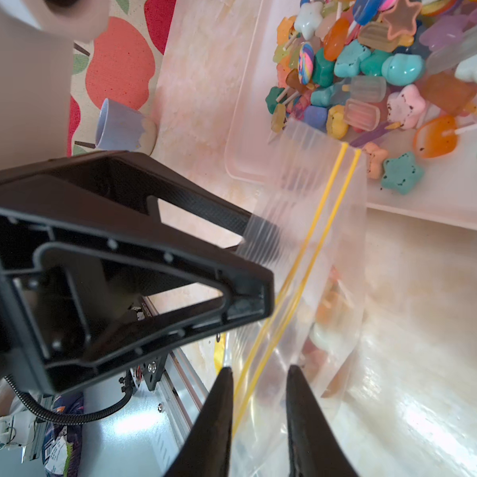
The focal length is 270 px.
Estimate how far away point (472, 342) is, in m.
0.14
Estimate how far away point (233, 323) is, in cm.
8.3
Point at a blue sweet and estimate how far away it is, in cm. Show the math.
Location: (404, 174)
Edges: (390, 159), (410, 190)
Size in the image = √((410 − 390)² + (190 − 159)²) = 37 px
Physical size ≈ 2.1 cm
Distance = focal length × physical size / size in the image = 270 × 2.1 / 37 = 15.3 cm
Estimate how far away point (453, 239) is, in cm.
14.8
